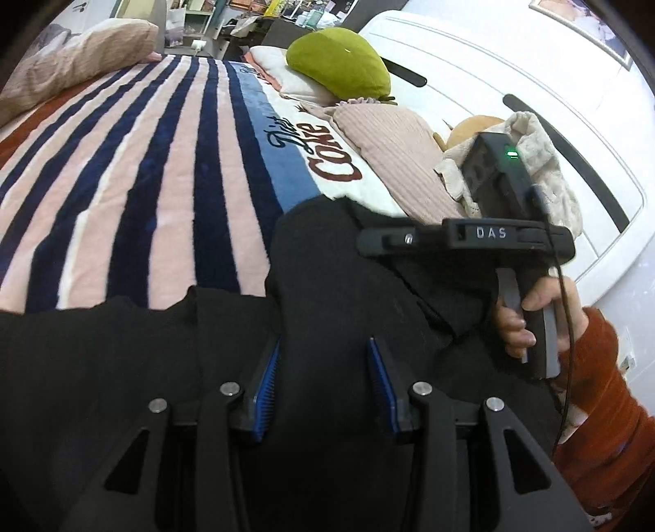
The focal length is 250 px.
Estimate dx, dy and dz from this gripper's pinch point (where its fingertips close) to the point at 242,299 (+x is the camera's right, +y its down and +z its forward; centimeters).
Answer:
(-4.8, -2.1, 1.0)

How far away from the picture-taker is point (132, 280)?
0.131 metres

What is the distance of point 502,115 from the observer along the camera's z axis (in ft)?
1.656

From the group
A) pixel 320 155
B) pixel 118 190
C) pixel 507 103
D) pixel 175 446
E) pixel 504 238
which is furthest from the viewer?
pixel 507 103

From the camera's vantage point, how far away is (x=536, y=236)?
120mm

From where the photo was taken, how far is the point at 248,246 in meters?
0.201

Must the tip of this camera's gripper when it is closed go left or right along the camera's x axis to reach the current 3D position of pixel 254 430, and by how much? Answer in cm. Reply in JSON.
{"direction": "left", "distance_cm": 2.1}

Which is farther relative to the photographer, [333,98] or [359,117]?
[333,98]

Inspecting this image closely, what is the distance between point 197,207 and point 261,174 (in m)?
0.108

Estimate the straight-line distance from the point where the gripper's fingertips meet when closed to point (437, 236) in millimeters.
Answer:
97

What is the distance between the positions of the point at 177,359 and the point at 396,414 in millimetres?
103

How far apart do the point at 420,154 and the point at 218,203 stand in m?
0.411

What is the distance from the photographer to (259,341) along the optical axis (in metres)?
0.127

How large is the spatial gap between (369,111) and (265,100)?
0.253m

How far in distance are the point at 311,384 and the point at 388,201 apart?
341 millimetres

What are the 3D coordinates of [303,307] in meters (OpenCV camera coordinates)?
(-0.012, 0.017, 0.138)

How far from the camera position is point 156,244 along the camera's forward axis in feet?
0.514

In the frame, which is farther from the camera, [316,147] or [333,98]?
[333,98]

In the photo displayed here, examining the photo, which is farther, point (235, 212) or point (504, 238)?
point (235, 212)

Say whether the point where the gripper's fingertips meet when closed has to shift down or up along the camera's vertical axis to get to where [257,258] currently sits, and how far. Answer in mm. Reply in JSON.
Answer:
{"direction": "up", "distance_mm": 49}

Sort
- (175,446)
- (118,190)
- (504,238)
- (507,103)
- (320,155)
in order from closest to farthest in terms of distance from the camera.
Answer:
(175,446), (504,238), (118,190), (320,155), (507,103)

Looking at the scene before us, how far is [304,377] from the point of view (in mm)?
111

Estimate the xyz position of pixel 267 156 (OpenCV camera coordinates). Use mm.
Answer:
(-81, -166, 313)

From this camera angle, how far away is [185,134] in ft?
0.857

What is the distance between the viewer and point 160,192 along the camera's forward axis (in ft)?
0.613

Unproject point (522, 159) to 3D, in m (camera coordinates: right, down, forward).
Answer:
(0.156, -0.093, 0.137)
